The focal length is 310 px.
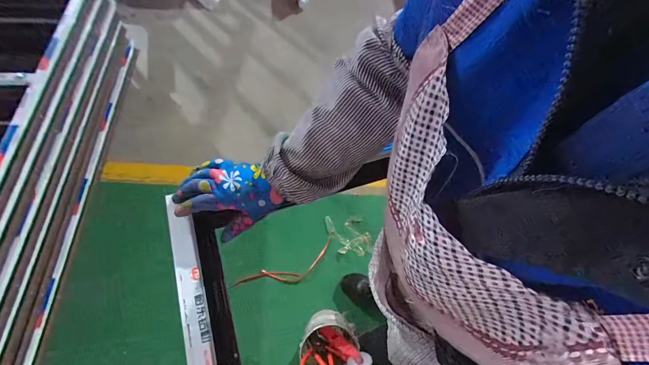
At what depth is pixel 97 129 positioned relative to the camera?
1.247 meters

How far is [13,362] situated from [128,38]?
120.9cm

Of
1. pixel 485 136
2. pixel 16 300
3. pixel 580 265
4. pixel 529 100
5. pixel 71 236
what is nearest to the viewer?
pixel 580 265

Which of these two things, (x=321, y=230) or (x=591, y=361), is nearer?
(x=591, y=361)

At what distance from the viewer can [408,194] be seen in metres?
0.261

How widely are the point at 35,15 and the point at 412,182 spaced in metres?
1.485

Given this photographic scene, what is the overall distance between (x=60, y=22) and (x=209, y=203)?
3.758 ft

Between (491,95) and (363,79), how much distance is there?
0.192 m

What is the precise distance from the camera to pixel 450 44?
8.12 inches

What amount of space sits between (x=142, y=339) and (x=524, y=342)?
4.899 feet

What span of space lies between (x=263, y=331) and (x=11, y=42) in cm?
143.7

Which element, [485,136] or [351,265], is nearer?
[485,136]

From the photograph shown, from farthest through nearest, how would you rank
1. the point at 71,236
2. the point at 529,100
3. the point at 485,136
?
the point at 71,236, the point at 485,136, the point at 529,100

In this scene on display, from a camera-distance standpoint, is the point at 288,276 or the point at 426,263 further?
the point at 288,276

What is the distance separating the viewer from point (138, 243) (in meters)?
1.285

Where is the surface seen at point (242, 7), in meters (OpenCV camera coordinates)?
(-0.370, -0.788, 1.411)

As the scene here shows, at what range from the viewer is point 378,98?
38.1cm

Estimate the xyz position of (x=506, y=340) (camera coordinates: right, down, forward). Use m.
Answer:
(0.122, 0.105, 0.209)

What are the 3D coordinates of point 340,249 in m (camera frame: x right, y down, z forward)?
(0.063, 0.271, 1.270)

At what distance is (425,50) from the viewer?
225 mm

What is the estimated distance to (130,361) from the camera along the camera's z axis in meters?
1.262

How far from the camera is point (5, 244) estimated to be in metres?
1.032

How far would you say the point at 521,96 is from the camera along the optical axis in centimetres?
18.9
